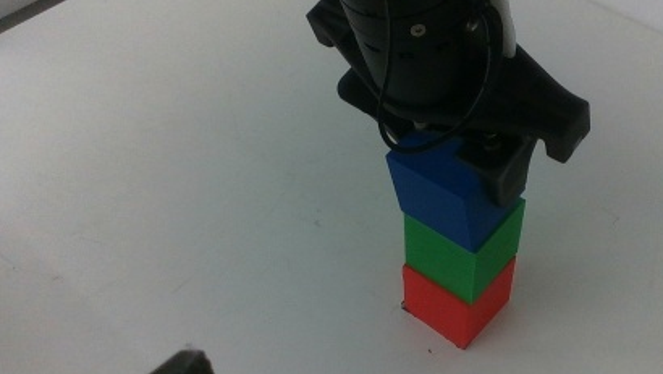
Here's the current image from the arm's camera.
1. Estimate how far from the lens the red cube at pixel (453, 306) is. In cm, please.
43.0 cm
2. Pick the nearer of the green cube at pixel (460, 255) and point (506, 329).
the green cube at pixel (460, 255)
3. What distance separates the blue cube at pixel (447, 191) from the camera in cm?
34.8 cm
4. Would you say point (8, 52) lies more than 200 cm from where the camera is?
no
